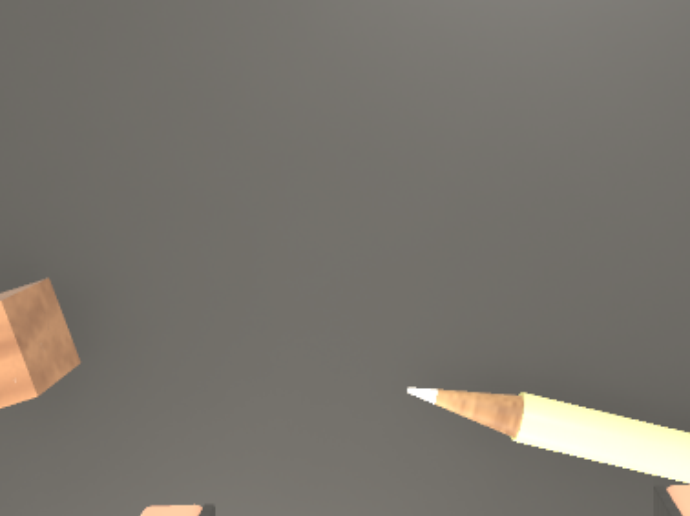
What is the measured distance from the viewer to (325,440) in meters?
0.149

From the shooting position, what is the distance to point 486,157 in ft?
0.448

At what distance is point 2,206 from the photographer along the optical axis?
145 mm

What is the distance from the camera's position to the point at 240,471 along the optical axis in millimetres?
152

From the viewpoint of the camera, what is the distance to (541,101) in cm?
13.4

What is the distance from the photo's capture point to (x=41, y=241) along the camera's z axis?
14.6 centimetres

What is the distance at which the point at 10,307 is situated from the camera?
0.435 ft

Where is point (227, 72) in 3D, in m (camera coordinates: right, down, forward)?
(-0.021, -0.033, 0.137)

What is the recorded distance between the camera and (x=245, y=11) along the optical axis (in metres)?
0.135

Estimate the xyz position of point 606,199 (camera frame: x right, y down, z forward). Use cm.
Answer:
(4.8, -1.1, 13.6)

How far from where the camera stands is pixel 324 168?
0.139m
